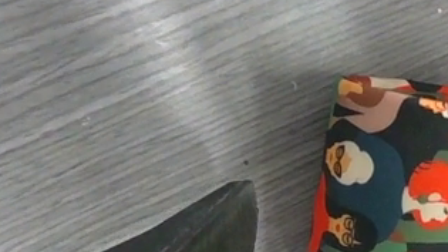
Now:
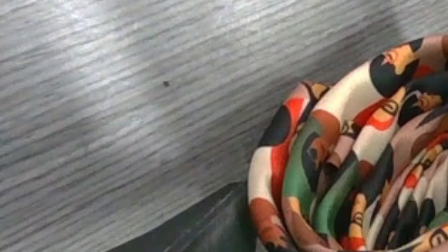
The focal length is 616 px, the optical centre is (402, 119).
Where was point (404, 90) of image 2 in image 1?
hidden
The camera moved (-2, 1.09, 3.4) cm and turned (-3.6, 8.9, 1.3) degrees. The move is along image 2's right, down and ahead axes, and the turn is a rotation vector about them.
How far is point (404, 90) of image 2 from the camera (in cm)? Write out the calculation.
In image 1: hidden, so can't triangulate
Estimated depth ~ 15.6 cm
